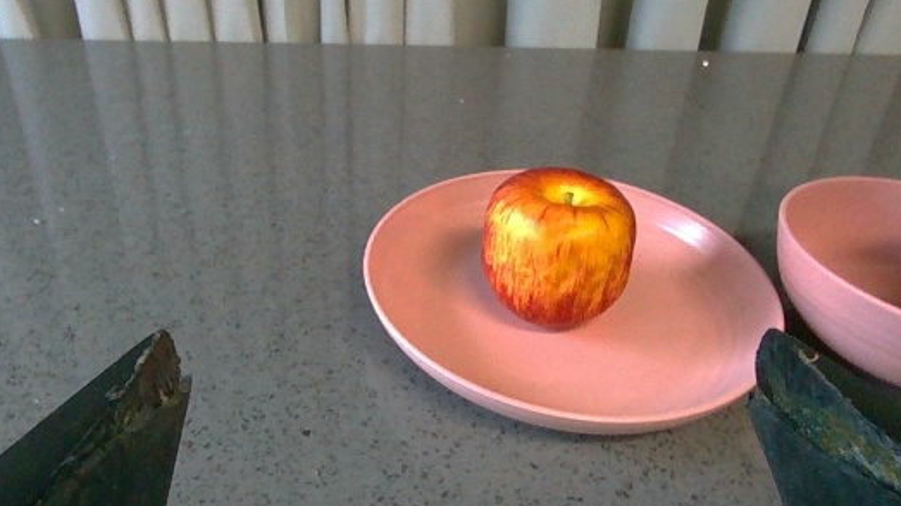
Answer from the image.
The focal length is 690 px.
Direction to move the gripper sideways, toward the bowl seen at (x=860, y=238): right.
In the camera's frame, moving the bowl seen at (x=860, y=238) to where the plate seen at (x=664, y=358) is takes 0.124 meters left, 0.052 meters down and 0.049 meters back.
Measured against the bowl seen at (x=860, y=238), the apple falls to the left in the image.
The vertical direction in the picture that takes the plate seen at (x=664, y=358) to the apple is up.
